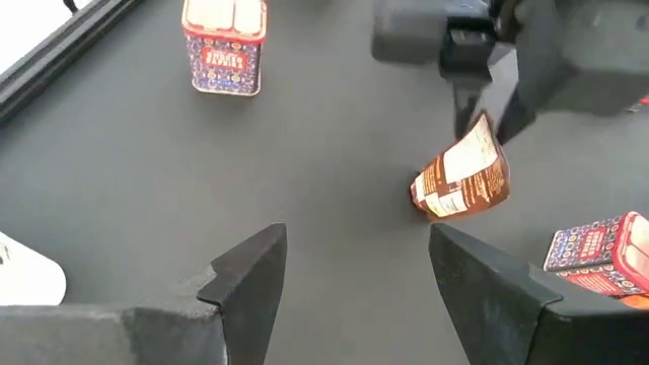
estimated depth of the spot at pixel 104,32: 32 cm
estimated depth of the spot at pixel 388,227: 33 cm
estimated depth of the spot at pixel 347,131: 36 cm
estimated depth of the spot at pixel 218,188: 30 cm
